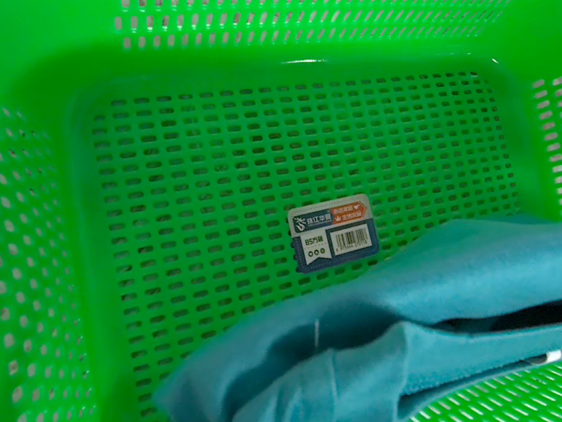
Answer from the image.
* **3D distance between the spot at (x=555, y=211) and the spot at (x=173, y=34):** 27 cm.
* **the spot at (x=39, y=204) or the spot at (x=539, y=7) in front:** The spot at (x=39, y=204).
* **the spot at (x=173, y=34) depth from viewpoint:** 19 cm.
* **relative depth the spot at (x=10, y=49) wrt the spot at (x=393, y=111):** -13 cm.
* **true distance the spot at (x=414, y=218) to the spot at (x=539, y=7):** 15 cm.
